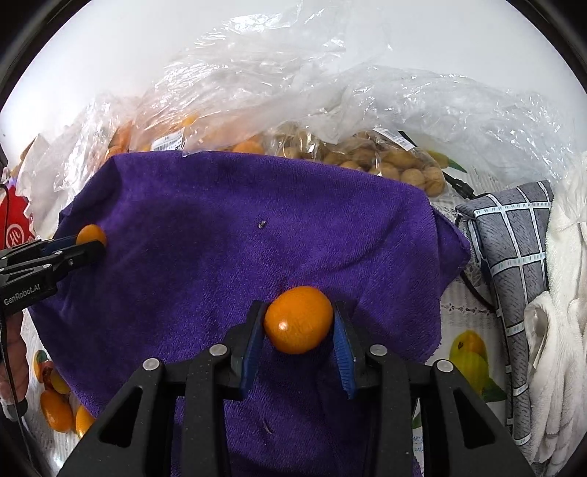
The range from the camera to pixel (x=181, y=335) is 11.8cm.
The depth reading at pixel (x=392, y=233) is 13.4cm.
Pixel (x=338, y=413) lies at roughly 9.2cm from the camera.
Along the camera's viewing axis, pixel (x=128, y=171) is 18.7cm out.
